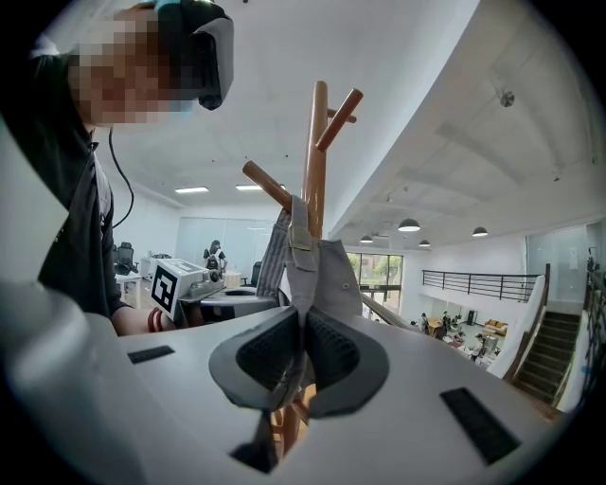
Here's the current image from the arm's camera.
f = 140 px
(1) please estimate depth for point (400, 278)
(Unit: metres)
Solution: 6.15 m, roughly.
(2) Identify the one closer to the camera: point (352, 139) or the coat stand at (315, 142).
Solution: Looks like the coat stand at (315, 142).
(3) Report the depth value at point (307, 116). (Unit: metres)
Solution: Somewhere near 1.96 m.
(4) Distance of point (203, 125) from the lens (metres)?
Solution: Approximately 1.93 m.
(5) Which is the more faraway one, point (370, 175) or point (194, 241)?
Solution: My answer is point (194, 241).
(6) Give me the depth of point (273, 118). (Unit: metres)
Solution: It's roughly 2.00 m from the lens.
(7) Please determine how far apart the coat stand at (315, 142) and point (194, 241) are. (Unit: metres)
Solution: roughly 5.03 m
